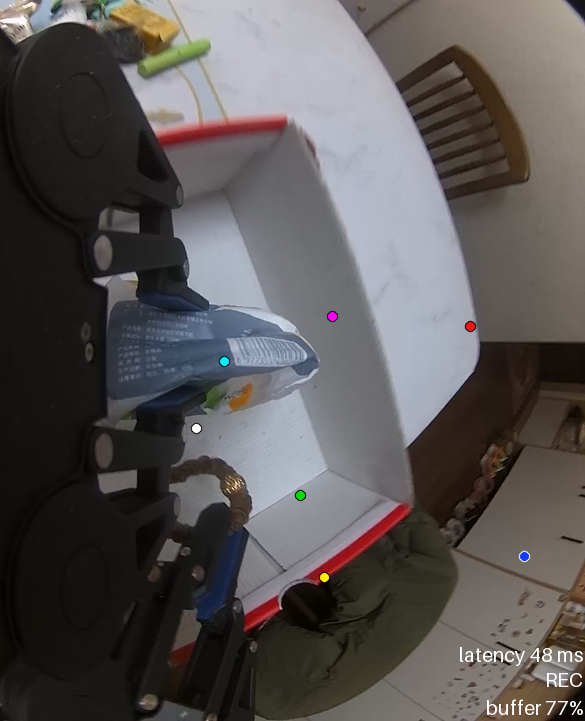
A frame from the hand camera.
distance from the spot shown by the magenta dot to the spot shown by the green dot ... 169 mm
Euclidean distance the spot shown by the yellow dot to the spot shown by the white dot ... 147 mm
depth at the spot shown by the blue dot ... 1167 mm
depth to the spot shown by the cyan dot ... 129 mm
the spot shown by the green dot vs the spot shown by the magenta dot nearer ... the spot shown by the magenta dot
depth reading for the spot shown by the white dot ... 254 mm
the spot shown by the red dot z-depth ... 432 mm
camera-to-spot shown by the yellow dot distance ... 186 mm
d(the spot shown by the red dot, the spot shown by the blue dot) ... 1679 mm
